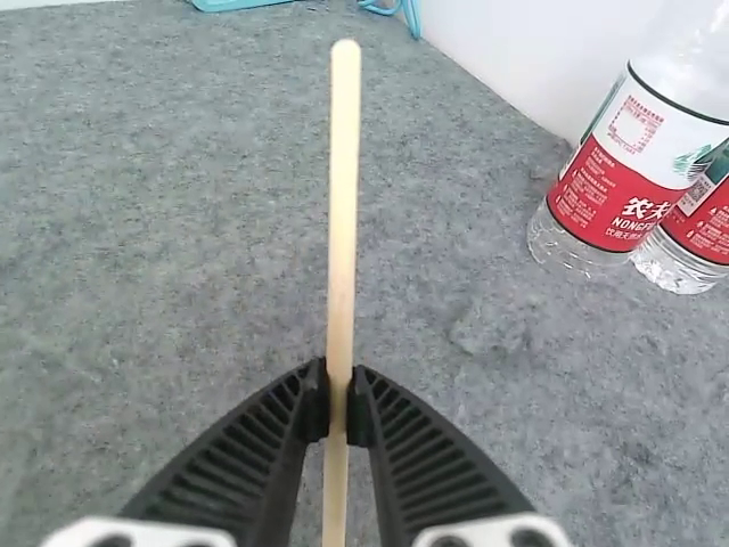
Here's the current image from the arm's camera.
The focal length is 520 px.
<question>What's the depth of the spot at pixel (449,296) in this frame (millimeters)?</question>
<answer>Around 274 mm.</answer>
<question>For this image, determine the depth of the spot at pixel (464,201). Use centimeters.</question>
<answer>Around 31.8 cm.</answer>
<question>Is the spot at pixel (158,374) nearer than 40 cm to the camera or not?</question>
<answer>Yes.</answer>
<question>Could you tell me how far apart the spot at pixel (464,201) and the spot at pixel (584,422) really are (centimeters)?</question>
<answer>Around 14.2 cm.</answer>
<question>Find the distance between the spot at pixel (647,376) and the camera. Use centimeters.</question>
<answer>Around 26.8 cm.</answer>
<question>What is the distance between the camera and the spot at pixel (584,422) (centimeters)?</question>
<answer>Around 24.6 cm.</answer>
